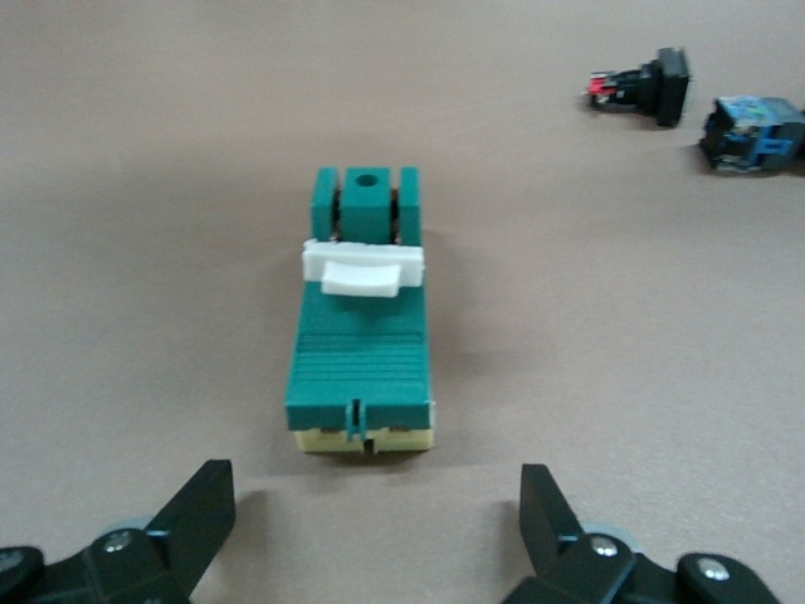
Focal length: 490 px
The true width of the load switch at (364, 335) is 4.3 cm.
